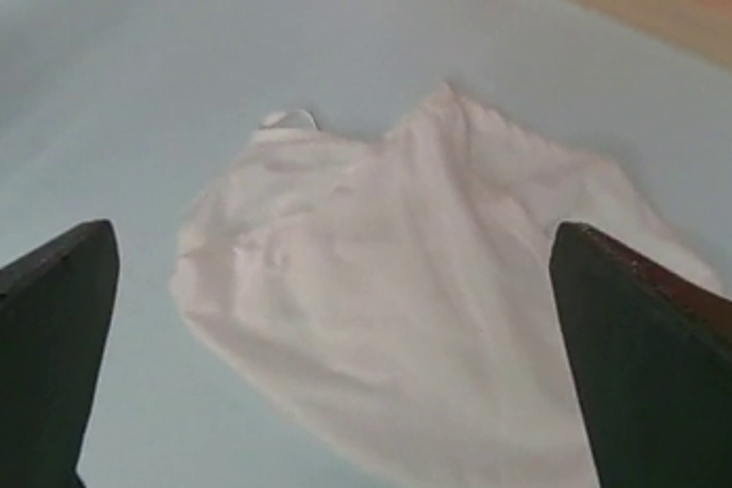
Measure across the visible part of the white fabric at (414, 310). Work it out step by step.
Physical size: about 24.1 cm
Endpoints: (333, 445), (524, 130)
Size in the image = sqrt((524 - 333)^2 + (445 - 130)^2) = 368 px
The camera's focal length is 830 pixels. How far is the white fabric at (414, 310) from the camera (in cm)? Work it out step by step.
Distance = focal length * physical size / size in the image = 830 * 24.1 / 368 = 54.4 cm
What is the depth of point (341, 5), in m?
0.643
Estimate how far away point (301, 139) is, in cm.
58.5
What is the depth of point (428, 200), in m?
0.536
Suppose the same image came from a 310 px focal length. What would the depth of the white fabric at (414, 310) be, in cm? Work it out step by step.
Distance = focal length * physical size / size in the image = 310 * 24.1 / 368 = 20.3 cm
